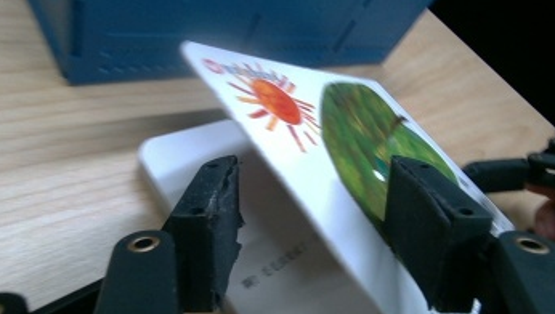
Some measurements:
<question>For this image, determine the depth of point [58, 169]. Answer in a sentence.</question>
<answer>It's 0.126 m away.</answer>
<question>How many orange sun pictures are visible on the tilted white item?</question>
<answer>There is one orange sun picture visible.</answer>
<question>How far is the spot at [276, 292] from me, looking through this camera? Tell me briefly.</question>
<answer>Somewhere near 0.126 m.</answer>
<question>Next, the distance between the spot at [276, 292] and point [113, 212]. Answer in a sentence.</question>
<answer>That's roughly 0.066 m.</answer>
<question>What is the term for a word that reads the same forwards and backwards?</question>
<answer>Such a word is called a palindrome.</answer>
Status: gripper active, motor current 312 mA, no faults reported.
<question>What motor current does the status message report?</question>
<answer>The reported motor current is 312 mA.</answer>
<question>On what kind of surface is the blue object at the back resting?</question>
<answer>On a light wooden surface.</answer>
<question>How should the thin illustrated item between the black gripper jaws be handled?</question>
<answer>It should be held gently but securely so that it is neither bent nor dropped.</answer>
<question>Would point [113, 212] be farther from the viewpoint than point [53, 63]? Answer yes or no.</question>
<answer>No</answer>
